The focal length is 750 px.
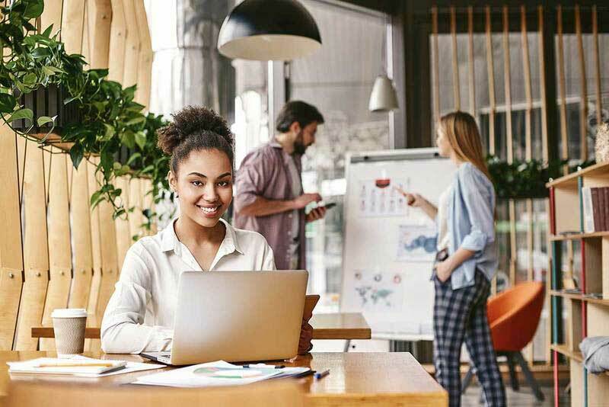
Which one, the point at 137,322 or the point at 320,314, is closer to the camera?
the point at 137,322

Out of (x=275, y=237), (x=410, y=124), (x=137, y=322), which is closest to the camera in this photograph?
(x=137, y=322)

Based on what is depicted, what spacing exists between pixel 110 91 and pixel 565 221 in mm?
3065

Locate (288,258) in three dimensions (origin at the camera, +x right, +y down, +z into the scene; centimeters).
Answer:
(-10, 34, 464)

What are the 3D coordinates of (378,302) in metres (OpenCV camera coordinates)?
(0.55, 0.72, 5.51)

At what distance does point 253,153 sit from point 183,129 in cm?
232

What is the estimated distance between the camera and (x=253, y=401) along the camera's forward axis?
2.80 ft

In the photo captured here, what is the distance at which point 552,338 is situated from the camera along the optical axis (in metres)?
6.31

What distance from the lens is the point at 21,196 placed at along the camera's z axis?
3061 millimetres

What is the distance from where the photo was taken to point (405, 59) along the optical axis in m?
6.62

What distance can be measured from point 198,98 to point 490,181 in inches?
84.2

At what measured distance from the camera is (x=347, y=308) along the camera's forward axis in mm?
5582

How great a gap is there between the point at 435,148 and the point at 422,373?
14.0 ft

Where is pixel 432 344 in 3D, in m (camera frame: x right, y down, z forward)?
(1.09, 1.21, 6.41)

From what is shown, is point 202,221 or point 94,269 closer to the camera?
point 202,221

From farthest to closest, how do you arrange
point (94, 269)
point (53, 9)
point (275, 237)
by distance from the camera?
point (275, 237) > point (94, 269) > point (53, 9)

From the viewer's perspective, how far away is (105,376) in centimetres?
153

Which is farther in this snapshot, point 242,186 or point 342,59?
point 342,59

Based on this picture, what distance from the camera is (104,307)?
3.69 metres

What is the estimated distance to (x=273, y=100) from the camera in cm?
637

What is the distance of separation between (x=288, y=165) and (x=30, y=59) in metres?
2.72

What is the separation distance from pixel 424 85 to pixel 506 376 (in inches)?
102

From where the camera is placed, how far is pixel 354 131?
261 inches
